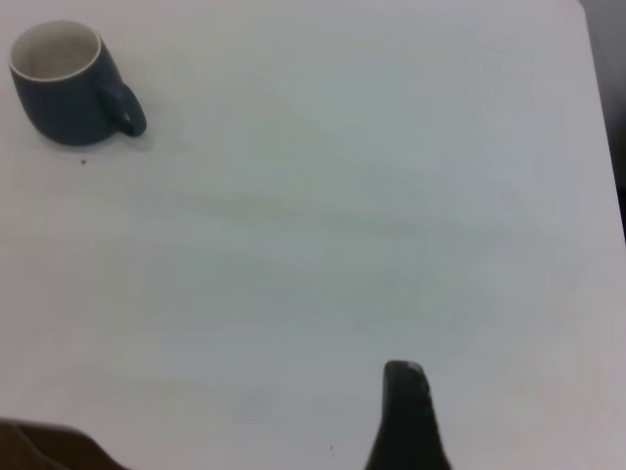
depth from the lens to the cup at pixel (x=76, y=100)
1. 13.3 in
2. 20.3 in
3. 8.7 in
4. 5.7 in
2
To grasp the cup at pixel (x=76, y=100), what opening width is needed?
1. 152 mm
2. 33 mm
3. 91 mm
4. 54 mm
3
